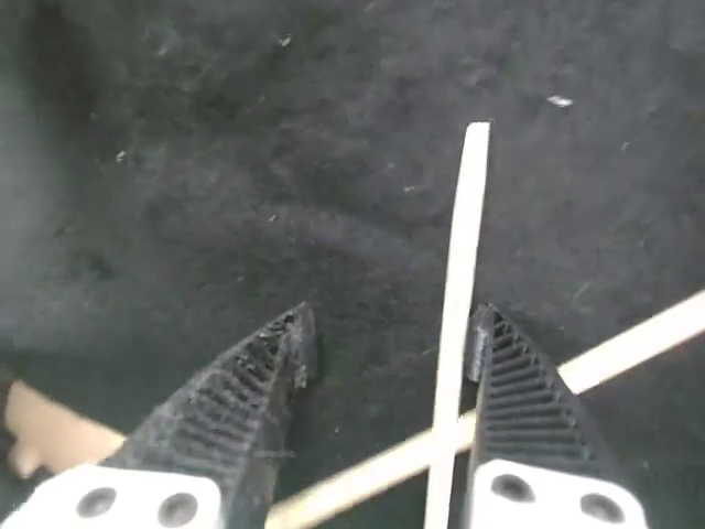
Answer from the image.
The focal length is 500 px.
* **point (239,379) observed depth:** 103 millimeters
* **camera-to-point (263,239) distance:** 140 millimeters
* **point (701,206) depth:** 121 millimeters
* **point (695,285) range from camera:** 124 millimeters
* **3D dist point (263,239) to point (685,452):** 125 millimeters
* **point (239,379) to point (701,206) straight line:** 116 millimeters
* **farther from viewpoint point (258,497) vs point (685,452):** Point (685,452)
